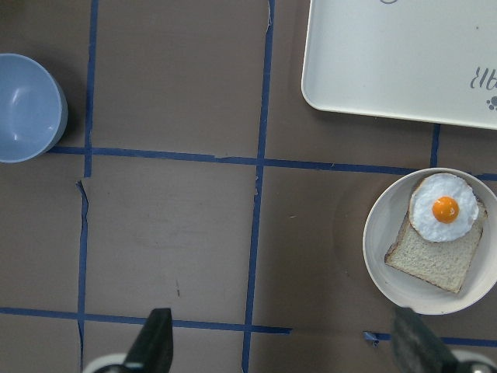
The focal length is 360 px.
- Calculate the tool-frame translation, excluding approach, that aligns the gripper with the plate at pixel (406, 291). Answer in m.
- Right: 0.205 m and down: 0.122 m.
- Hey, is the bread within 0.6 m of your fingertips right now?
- Yep.
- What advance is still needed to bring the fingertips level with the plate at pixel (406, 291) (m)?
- 0.330 m.
